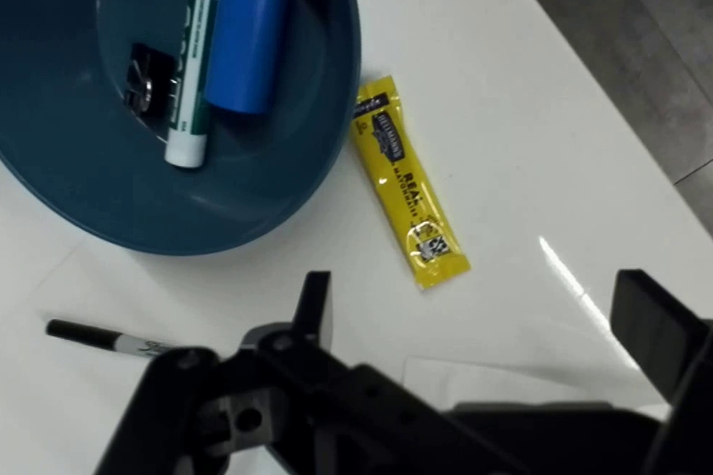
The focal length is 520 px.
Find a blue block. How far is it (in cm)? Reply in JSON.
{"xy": [247, 38], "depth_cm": 23.3}
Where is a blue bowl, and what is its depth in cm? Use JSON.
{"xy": [94, 211], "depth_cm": 23.9}
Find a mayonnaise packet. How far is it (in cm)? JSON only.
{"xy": [409, 182], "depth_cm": 26.3}
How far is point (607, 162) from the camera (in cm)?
24.8
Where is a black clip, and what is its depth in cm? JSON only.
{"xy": [147, 81], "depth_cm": 25.9}
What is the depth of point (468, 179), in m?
0.263
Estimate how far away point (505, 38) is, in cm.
23.9
